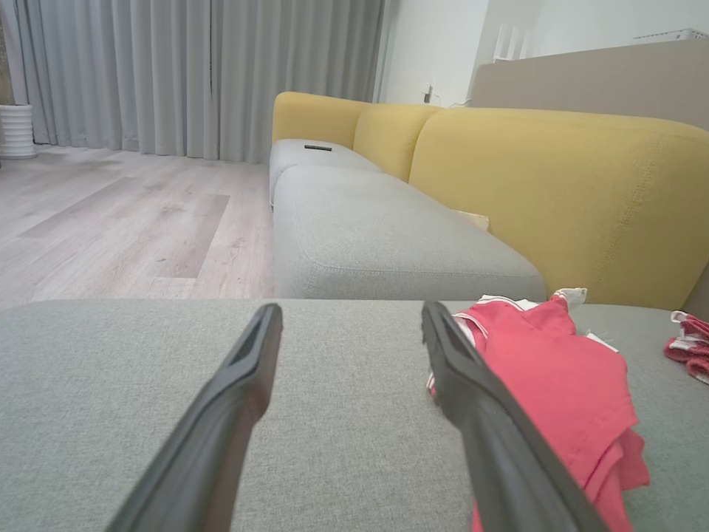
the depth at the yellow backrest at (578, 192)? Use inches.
It's about 31 inches away.
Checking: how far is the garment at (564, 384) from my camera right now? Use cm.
26 centimetres or so.
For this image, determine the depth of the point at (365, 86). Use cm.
About 357 centimetres.
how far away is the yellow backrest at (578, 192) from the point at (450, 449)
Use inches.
29 inches
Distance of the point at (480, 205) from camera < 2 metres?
yes
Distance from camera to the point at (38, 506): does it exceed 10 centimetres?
yes
